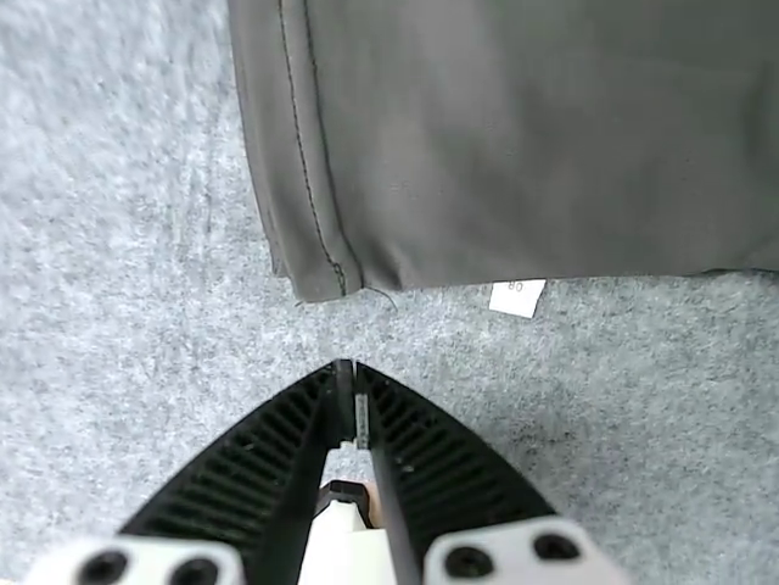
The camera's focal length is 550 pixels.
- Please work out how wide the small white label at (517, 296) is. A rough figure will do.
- About 16 mm.
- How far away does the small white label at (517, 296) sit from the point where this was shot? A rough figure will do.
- About 185 mm.
